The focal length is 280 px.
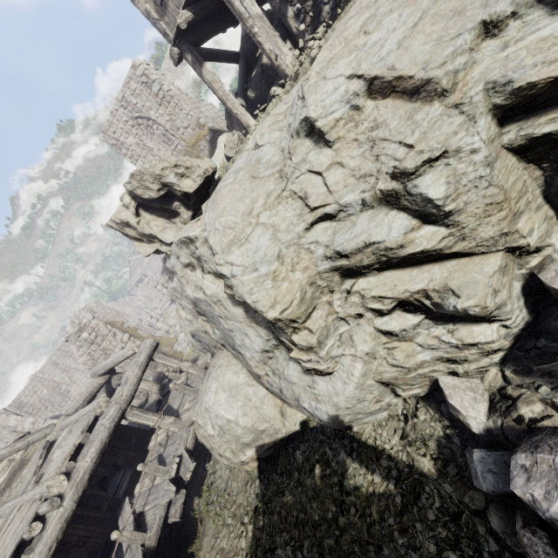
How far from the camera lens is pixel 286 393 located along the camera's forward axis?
674 cm

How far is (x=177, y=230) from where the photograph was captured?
8.28 meters

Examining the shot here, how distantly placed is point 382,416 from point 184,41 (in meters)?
11.4

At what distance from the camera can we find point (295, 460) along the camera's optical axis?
727cm

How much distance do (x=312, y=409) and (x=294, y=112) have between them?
19.7 feet

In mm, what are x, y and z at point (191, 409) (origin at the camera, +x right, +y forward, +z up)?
(-3020, 9617, -4493)

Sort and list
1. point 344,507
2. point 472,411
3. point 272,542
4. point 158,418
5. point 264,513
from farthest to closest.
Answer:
point 158,418 → point 264,513 → point 272,542 → point 344,507 → point 472,411

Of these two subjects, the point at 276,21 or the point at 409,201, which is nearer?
the point at 409,201

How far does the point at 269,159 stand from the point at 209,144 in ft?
55.6

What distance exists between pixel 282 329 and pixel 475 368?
3241 mm

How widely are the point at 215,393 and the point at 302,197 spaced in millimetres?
6255

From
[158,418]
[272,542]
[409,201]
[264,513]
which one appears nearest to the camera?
[409,201]

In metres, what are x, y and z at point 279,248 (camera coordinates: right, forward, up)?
(0.01, 5.07, 0.56)

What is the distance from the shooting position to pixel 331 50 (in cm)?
470

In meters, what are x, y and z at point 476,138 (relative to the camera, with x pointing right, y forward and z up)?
(2.40, 3.39, 1.71)

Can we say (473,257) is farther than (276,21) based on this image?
No

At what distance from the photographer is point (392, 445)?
5.52m

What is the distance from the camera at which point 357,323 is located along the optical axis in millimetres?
5137

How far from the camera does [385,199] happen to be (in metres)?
4.11

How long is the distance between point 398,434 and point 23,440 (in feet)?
35.1

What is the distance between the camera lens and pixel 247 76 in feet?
31.8

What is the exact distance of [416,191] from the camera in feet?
12.4

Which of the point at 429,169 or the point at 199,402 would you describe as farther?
the point at 199,402
